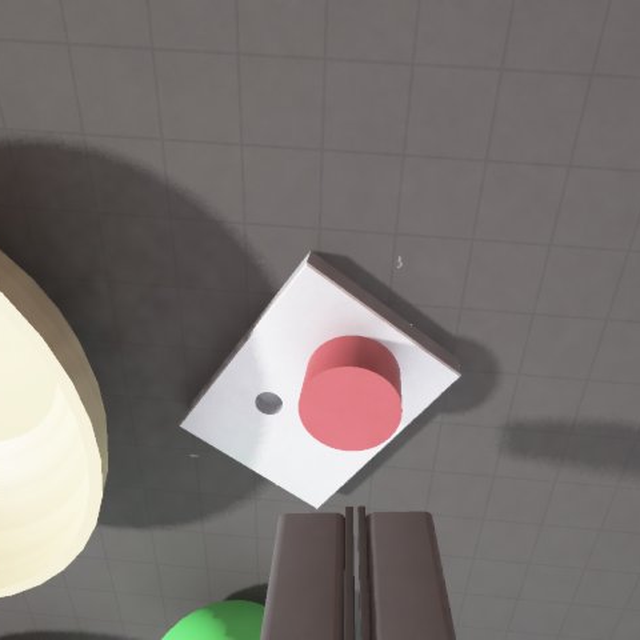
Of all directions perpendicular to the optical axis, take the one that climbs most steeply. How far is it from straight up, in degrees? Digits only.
62
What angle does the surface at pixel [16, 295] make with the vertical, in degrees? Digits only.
17
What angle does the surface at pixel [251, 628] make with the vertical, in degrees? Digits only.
16
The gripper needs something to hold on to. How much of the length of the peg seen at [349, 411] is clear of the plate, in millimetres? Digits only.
14
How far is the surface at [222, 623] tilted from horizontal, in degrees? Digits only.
74
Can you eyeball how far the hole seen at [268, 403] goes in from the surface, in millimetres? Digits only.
5
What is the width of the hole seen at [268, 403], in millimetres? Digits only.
7
